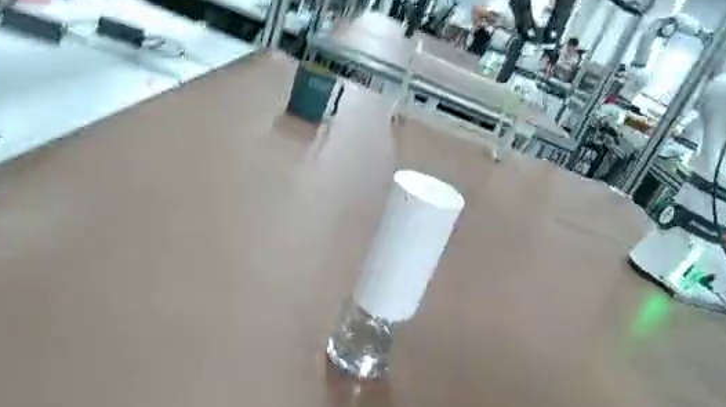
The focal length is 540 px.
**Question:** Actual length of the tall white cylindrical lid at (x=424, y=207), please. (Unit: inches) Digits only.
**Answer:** 4.7

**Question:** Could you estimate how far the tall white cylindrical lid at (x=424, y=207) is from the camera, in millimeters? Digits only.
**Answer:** 398

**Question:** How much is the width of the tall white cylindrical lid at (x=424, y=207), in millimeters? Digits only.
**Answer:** 53

